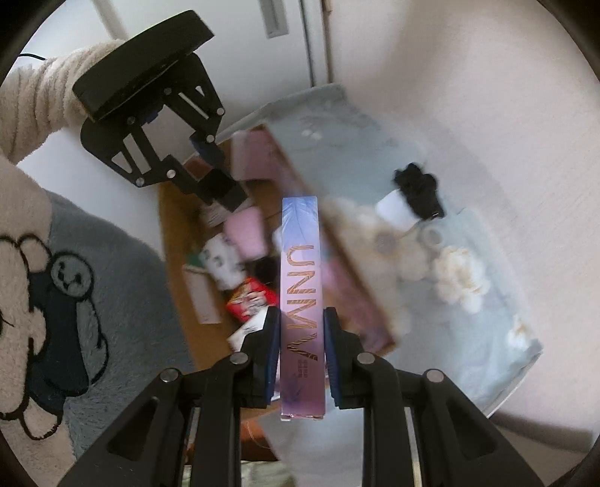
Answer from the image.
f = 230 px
Looking at this photo, what's the depth of the spot at pixel [391, 200]? Round it.
33 centimetres
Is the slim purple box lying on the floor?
No, it is held between the gripper's jaws.
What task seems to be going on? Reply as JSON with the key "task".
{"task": "moving a slim purple box with a gripper near an open container of small items"}
Which is farther from the spot the photo was taken from, the purple UNNY box at [300, 292] or the spot at pixel [310, 155]?
the spot at pixel [310, 155]
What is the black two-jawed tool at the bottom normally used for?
Gripping and moving objects
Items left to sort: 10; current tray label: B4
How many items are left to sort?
There are 10 items left to sort.
